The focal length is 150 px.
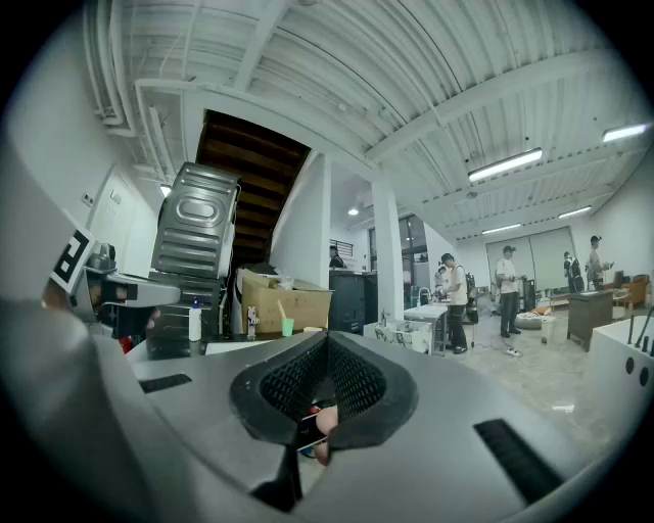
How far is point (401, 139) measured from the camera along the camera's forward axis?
1.430 m

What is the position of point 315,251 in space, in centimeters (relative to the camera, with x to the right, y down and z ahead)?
(-12.0, -3.9, 151.7)

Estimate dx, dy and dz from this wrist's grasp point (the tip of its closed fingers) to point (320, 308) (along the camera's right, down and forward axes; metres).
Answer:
(-0.044, 0.327, 0.965)

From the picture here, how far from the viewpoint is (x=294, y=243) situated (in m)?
1.978

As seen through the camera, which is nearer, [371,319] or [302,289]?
[302,289]

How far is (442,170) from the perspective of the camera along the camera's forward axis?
1967mm

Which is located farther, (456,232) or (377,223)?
(456,232)

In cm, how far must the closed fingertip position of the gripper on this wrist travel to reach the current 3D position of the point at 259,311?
87.2

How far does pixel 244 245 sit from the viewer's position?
255.0cm

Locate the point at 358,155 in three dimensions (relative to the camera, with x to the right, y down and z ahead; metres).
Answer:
(0.380, -1.240, 1.719)

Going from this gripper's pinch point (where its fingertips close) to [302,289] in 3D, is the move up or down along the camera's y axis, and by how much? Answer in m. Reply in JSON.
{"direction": "down", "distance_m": 0.185}

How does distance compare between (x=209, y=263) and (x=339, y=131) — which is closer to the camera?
(x=209, y=263)

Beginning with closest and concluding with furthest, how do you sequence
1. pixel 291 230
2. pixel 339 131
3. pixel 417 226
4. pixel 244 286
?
pixel 244 286 < pixel 339 131 < pixel 291 230 < pixel 417 226

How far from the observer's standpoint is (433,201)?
110.40 inches

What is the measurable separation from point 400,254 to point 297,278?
1.273m

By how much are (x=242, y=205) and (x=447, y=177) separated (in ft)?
11.060

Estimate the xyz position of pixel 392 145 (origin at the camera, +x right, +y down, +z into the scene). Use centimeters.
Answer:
(76.6, -129.3, 152.4)

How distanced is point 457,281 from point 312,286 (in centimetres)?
235.5

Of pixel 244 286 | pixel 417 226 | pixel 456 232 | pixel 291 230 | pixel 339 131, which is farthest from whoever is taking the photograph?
pixel 417 226

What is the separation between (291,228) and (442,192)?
2923 mm

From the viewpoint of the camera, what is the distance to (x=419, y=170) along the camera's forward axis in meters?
2.081

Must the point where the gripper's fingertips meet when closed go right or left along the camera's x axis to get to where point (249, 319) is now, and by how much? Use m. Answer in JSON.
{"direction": "left", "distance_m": 0.409}

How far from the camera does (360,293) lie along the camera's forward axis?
5.868ft

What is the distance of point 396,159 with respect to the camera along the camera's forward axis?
1947 mm

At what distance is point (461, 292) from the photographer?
1.991 meters

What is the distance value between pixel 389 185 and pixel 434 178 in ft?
3.295

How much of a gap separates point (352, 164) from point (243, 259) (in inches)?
95.16
